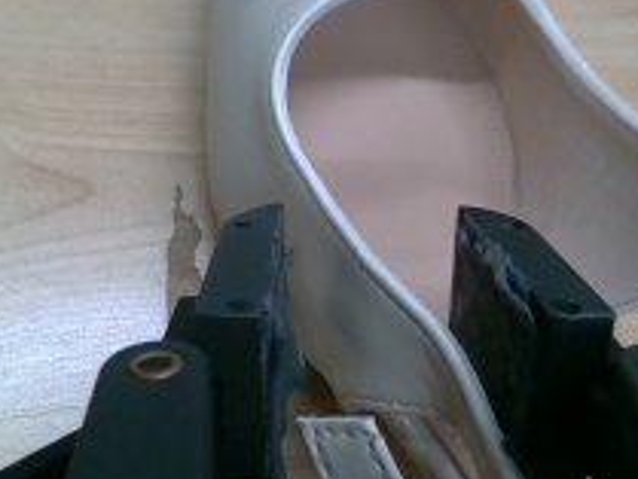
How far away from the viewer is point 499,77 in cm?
17.2

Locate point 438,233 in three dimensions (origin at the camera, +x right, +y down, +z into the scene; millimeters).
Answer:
(29, -1, 162)

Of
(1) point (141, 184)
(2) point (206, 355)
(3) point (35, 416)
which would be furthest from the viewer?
(1) point (141, 184)

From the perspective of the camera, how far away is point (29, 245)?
13.9cm

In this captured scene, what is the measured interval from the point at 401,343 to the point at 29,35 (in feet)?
0.38

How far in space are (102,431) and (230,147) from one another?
0.261 ft

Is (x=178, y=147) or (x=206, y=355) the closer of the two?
(x=206, y=355)

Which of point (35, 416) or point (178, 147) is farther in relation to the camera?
point (178, 147)

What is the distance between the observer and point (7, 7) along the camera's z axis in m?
0.16

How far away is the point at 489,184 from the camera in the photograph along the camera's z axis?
0.17 meters

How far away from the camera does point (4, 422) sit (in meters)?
0.13

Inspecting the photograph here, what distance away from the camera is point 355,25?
0.551 feet

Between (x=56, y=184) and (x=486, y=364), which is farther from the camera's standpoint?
(x=56, y=184)

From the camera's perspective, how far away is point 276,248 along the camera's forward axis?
95 millimetres

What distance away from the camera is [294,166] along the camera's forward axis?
0.11 meters

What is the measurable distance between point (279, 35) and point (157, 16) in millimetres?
54

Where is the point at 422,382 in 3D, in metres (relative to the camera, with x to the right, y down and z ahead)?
(0.016, 0.022, 0.103)

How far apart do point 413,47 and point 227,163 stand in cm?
6.6

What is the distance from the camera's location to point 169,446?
5.9 centimetres

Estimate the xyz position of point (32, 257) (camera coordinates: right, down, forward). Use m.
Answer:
(-0.061, 0.004, 0.139)

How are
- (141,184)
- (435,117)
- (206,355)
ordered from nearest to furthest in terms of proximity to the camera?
(206,355), (141,184), (435,117)

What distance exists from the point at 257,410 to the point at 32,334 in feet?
0.25
